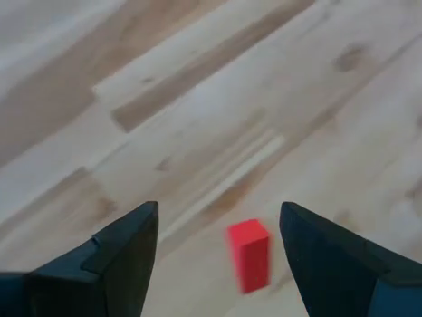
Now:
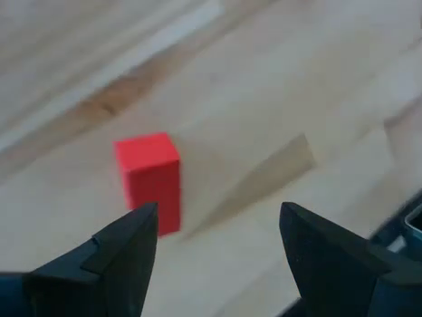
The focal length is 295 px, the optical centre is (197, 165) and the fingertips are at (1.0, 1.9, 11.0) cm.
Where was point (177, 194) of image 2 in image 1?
[266, 261]
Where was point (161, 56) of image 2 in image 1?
[251, 172]
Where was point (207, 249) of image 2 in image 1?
[286, 301]
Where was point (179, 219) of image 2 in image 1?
[267, 279]
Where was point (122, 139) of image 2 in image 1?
[230, 226]
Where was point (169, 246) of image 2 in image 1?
[257, 298]
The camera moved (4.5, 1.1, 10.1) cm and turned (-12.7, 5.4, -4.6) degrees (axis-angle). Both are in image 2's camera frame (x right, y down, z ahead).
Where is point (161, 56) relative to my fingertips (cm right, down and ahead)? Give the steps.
Match in image 1: (251, 172)
Lens distortion: small
Without the rotation = (251, 172) rotated by (12.7, -5.4, 4.6) degrees = (225, 109)
Parallax in x = 225 − 161 = 64 px
Pixels from centre = 225 − 197 = 28 px
Depth = (focal length × move right − pixels from centre × move ahead) ÷ parallax = (295 × 4.5 − 28 × 10.1) ÷ 64 = (1327.5 − 282.8) ÷ 64 = 1044.7 ÷ 64 = 16.3 cm
Right of the camera = (x − centre x) × depth ÷ focal length = (161 − 197) × 16.3 ÷ 295 = -2.0 cm
Down from the camera = (y − centre y) × depth ÷ focal length = (56 − 165) × 16.3 ÷ 295 = -6.0 cm
From the fingertips = (right, down, depth) − fingertips = (-2.0, -6.0, 16.3) − (1.0, 1.9, 11.0) = (-3.0, -7.9, 5.3) cm
Between the fingers? no
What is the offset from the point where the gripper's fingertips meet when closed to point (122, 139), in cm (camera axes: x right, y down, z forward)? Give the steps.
Match in image 1: (230, 226)
Lens distortion: small
Without the rotation = (230, 226) rotated by (12.7, -5.4, 4.6) degrees = (199, 161)
Parallax in x = 199 − 122 = 77 px
Pixels from centre = 199 − 197 = 2 px
Depth = (focal length × move right − pixels from centre × move ahead) ÷ parallax = (295 × 4.5 − 2 × 10.1) ÷ 77 = (1327.5 − 20.2) ÷ 77 = 1307.3 ÷ 77 = 17.0 cm
Right of the camera = (x − centre x) × depth ÷ focal length = (122 − 197) × 17.0 ÷ 295 = -4.3 cm
Down from the camera = (y − centre y) × depth ÷ focal length = (139 − 165) × 17.0 ÷ 295 = -1.5 cm
From the fingertips = (right, down, depth) − fingertips = (-4.3, -1.5, 17.0) − (1.0, 1.9, 11.0) = (-5.3, -3.4, 6.0) cm
Between the fingers? no
